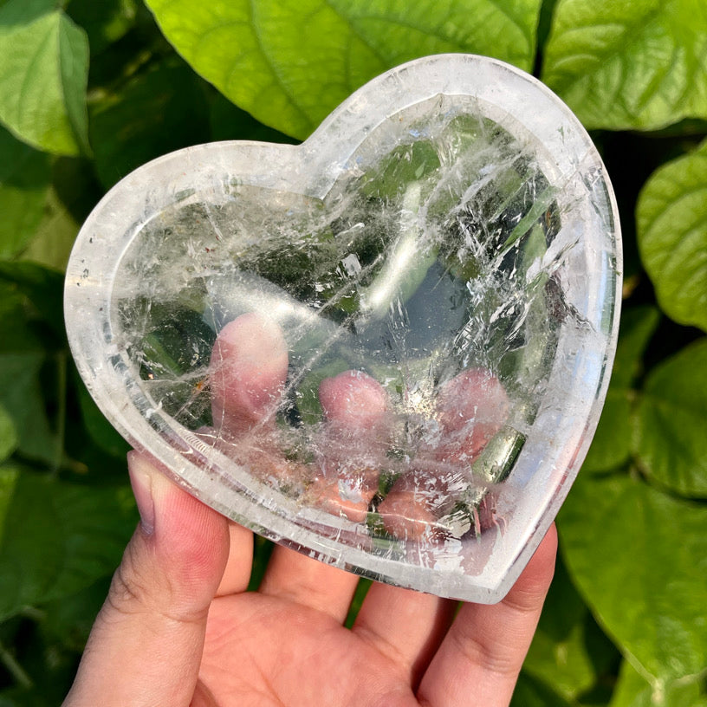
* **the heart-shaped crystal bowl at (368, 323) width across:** 12 centimeters
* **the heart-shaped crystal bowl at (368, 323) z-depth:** 22 centimeters
